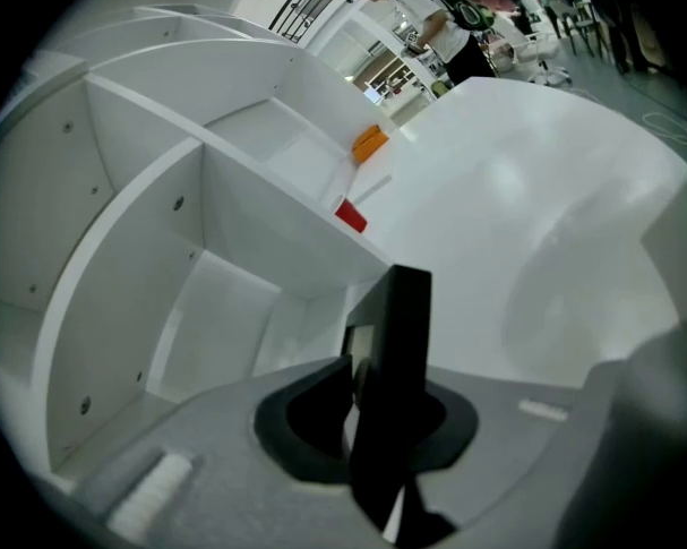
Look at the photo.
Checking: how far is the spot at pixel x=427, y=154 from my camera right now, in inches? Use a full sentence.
From the viewpoint of this photo, the spot at pixel x=427, y=154 is 11.7 in away.
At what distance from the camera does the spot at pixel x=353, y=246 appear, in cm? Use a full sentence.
The spot at pixel x=353, y=246 appears at a camera distance of 18.4 cm.
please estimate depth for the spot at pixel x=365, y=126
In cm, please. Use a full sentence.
Relative to the camera, the spot at pixel x=365, y=126 sits at a depth of 57.6 cm.
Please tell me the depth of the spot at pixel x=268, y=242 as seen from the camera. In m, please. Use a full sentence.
The camera is separated from the spot at pixel x=268, y=242 by 0.205 m.
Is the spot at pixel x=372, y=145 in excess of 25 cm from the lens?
yes
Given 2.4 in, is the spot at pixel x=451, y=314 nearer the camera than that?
no
